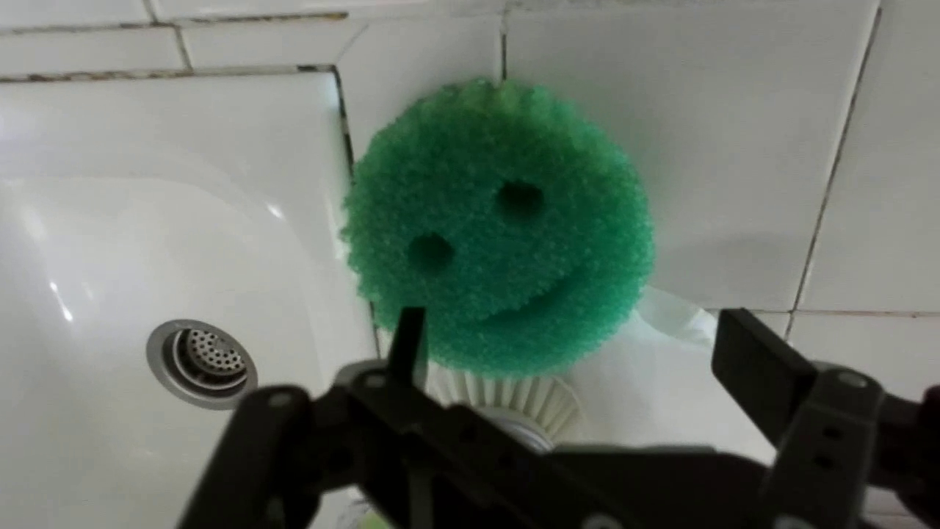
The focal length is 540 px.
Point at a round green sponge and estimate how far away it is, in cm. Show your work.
Pixel: (507, 228)
Endpoints: (367, 148), (630, 313)
Size in pixels = √((630 - 367)² + (313 - 148)²) = 310 px
Real size ≈ 9.7 cm
Depth = focal length · real size / size in pixels = 540 · 9.7 / 310 = 16.9 cm
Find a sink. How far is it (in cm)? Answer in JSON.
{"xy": [257, 162], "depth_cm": 20.6}
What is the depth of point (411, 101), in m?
0.187
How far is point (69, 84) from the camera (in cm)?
19.9
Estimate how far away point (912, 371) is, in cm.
21.6
